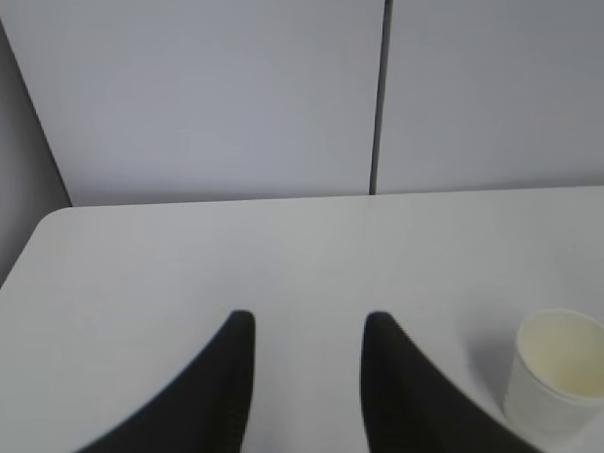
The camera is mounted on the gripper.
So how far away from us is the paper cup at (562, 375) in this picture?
roughly 36.0 cm

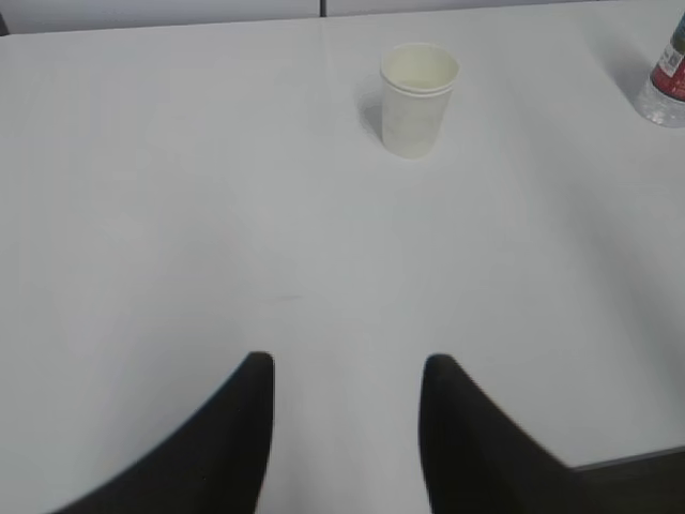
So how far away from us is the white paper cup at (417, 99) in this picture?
roughly 44.6 cm

